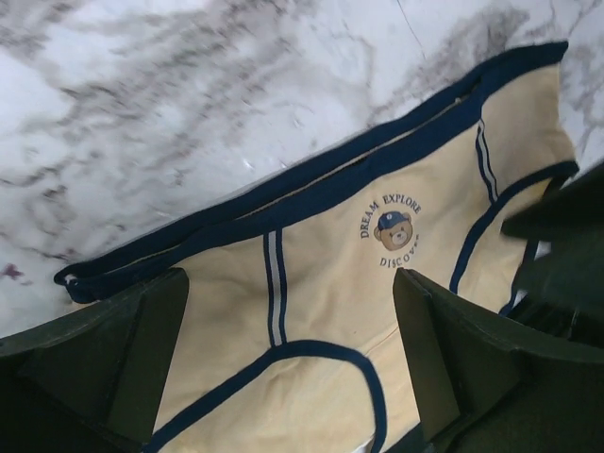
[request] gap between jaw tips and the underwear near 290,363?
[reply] 6.5 cm.
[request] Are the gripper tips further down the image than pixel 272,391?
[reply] No.
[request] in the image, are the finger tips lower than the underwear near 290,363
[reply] No.
